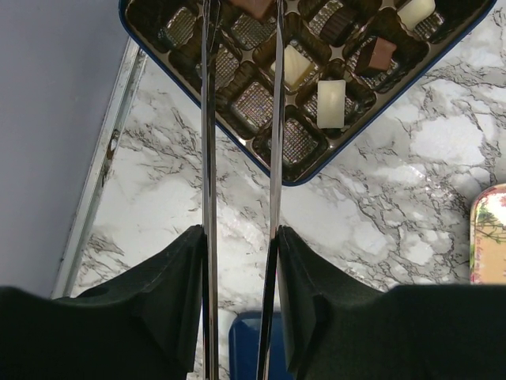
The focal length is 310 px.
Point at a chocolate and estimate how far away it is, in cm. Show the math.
Location: (375, 58)
Opposite edges: (361, 53), (390, 64)
Apparent size = sqrt((390 - 361)**2 + (64 - 53)**2) = 31 px
Real size ~ 2.2 cm
Distance = focal length * real size / apparent size = 310 * 2.2 / 31 = 22.0 cm
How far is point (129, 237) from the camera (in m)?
0.311
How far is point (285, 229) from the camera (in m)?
0.134
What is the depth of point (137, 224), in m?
0.307
